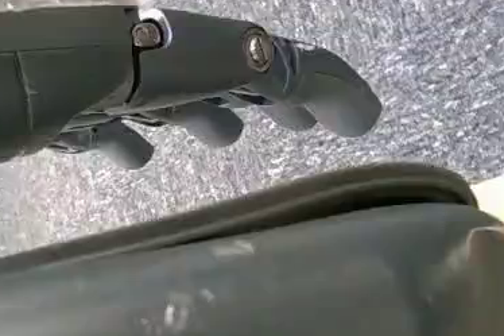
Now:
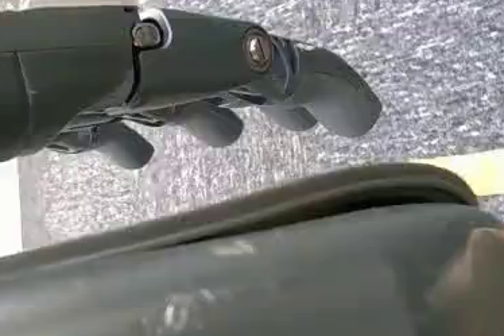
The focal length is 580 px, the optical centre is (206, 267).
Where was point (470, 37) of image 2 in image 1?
[411, 92]
